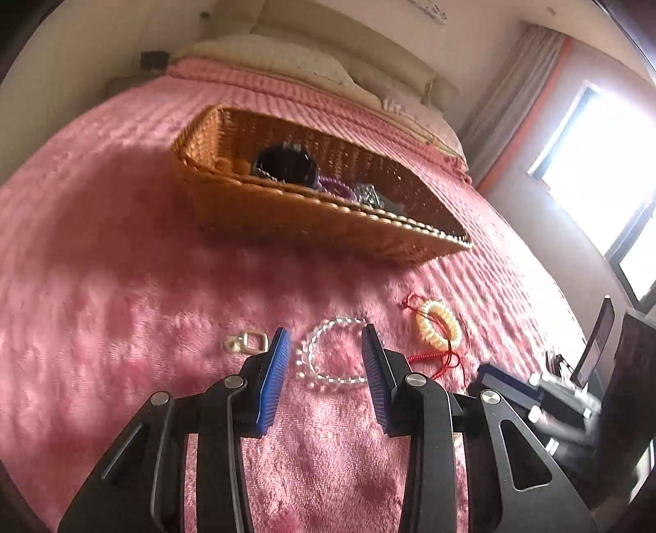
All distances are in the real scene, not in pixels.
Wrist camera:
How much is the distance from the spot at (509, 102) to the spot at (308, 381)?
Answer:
~2.512 m
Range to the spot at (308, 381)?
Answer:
~0.132 m
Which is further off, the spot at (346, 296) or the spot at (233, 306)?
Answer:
the spot at (346, 296)
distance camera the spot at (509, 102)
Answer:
~1.367 m
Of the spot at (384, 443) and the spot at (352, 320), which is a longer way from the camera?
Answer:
the spot at (352, 320)
